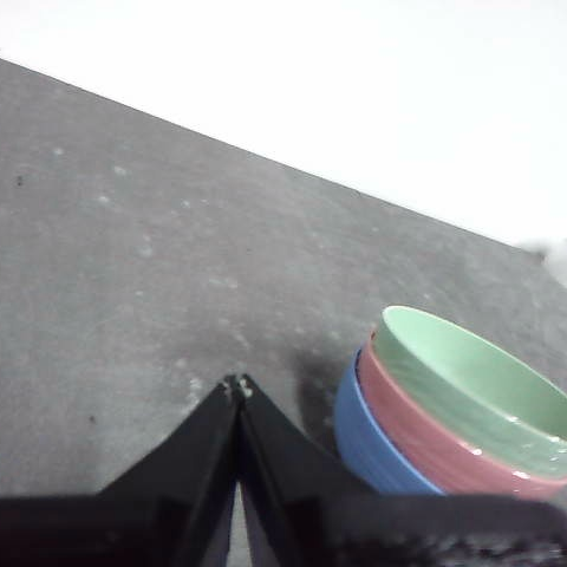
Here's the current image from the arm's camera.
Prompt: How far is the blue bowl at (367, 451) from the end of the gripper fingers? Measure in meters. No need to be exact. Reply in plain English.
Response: About 0.24m straight-line.

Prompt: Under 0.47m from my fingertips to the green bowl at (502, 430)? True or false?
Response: true

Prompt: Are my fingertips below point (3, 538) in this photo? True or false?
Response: False.

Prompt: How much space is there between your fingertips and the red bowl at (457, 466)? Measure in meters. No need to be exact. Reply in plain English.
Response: My estimate: 0.21m.

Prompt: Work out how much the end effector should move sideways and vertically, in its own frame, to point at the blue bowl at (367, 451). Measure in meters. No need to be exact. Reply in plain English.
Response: It's 0.08m right and 0.15m down in the gripper's frame.

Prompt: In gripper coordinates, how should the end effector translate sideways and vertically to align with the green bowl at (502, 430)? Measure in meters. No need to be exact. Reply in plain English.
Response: Shift 0.14m right and 0.10m down.

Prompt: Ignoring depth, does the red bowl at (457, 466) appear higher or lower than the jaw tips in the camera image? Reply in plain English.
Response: In the camera image, the red bowl at (457, 466) appears lower than the jaw tips.

